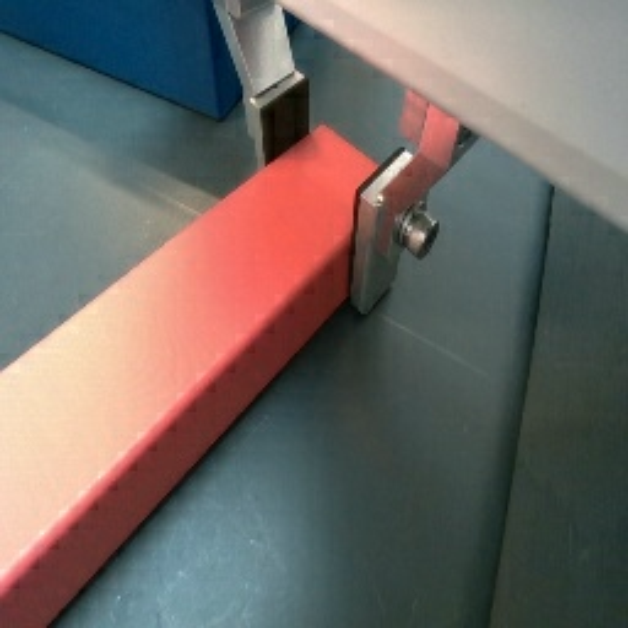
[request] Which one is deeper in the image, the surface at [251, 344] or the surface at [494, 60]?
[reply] the surface at [251, 344]
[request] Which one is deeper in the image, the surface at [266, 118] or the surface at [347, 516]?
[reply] the surface at [266, 118]
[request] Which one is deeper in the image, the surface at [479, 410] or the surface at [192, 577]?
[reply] the surface at [479, 410]
